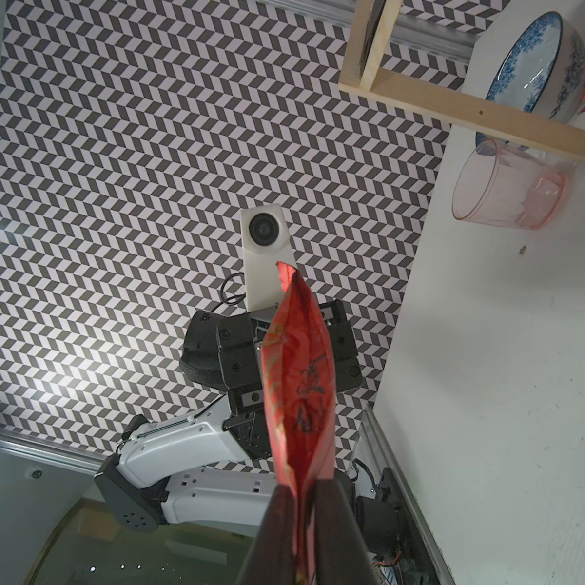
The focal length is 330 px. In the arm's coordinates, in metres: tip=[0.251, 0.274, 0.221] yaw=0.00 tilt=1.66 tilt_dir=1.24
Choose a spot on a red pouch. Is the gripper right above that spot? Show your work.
Red pouch: pixel (295, 452)
Spot straight below the gripper: right of the image
Gap right in the image ≈ 0.019 m, ignoring height (the point only appears left of the landing spot because of the viewpoint)
Gap up in the image ≈ -0.015 m
Image right, in the arm's axes = (cos(yaw), sin(yaw)) = (cos(0.00), sin(0.00)) = (1.000, 0.000)
Image up, in the arm's axes = (-sin(yaw), cos(yaw)) = (0.000, 1.000)
Move = gap right × image right + gap up × image up = 0.019 × (1.000, 0.000) + (-0.015) × (0.000, 1.000) = (0.019, -0.015) m
Target = tip + move = (0.251, 0.274) + (0.019, -0.015) = (0.270, 0.259) m
Distance to move = √(0.019² + (-0.015)²) = 0.024 m
Lined up (within 0.02 m)? 0.024 ≥ 0.02, so no
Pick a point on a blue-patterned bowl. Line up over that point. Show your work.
Blue-patterned bowl: pixel (539, 80)
Spot straight below the gripper: right of the image
Gap right in the image ≈ 0.272 m, ignoring height (the point only appears left of the landing spot because of the viewpoint)
Gap up in the image ≈ 0.232 m
Image right, in the arm's axes = (cos(yaw), sin(yaw)) = (cos(0.00), sin(0.00)) = (1.000, 0.000)
Image up, in the arm's axes = (-sin(yaw), cos(yaw)) = (0.000, 1.000)
Move = gap right × image right + gap up × image up = 0.272 × (1.000, 0.000) + 0.232 × (0.000, 1.000) = (0.272, 0.232) m
Target = tip + move = (0.251, 0.274) + (0.272, 0.232) = (0.523, 0.506) m
Distance to move = √(0.272² + 0.232²) = 0.358 m
Already lined up (within 0.02 m)? 0.358 ≥ 0.02, so no
